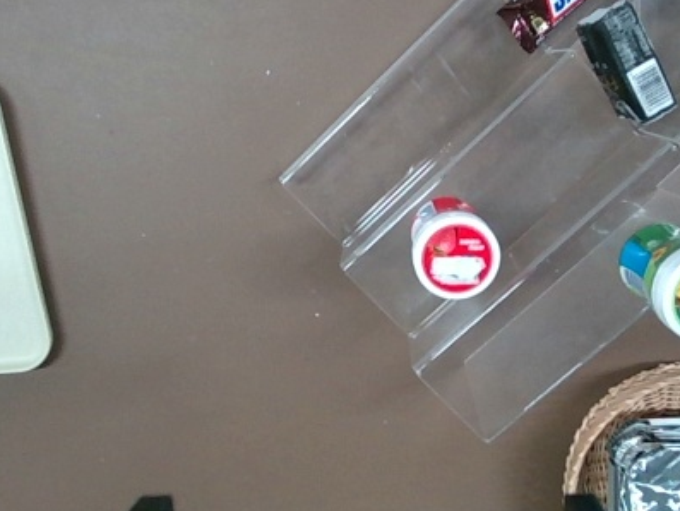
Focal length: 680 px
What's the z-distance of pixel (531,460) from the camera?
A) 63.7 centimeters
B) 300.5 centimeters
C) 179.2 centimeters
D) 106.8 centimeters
A
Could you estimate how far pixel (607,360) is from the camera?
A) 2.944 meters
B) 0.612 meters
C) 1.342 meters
B
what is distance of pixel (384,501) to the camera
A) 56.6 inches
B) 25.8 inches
B
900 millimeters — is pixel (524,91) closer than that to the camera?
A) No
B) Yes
B
